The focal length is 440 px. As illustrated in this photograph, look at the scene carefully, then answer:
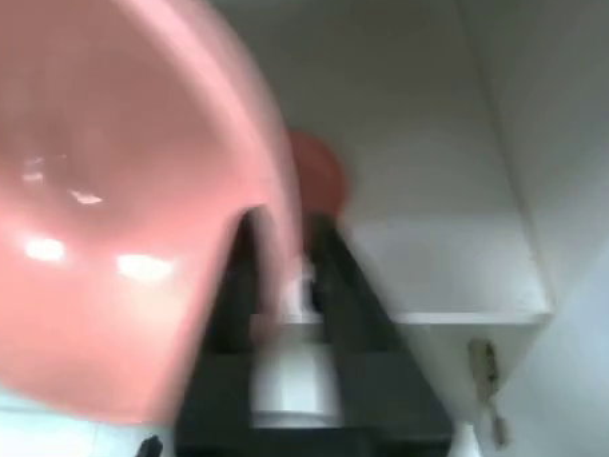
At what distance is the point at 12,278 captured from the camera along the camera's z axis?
0.497 feet

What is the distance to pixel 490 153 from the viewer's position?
1.278 feet

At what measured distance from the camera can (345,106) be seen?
0.437m

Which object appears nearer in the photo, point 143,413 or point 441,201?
point 143,413

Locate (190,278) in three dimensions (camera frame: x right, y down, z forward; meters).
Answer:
(-0.043, 0.019, 0.158)

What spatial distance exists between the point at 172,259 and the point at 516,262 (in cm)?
27.8

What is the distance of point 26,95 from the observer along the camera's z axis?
132mm

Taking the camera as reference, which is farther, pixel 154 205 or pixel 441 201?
pixel 441 201

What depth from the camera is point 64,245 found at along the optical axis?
159 mm

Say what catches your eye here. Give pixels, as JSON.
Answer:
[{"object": "shelf", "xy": [460, 267]}]

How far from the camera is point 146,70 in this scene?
0.395ft

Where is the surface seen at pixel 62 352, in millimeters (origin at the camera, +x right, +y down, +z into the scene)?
(-90, 46, 152)

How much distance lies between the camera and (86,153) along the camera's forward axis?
0.484 feet

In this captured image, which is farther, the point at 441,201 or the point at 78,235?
the point at 441,201

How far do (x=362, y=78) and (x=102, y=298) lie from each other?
368mm

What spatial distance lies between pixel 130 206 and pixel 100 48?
0.058m

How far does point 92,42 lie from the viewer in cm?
11.6

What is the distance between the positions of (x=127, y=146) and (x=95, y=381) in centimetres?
8.5
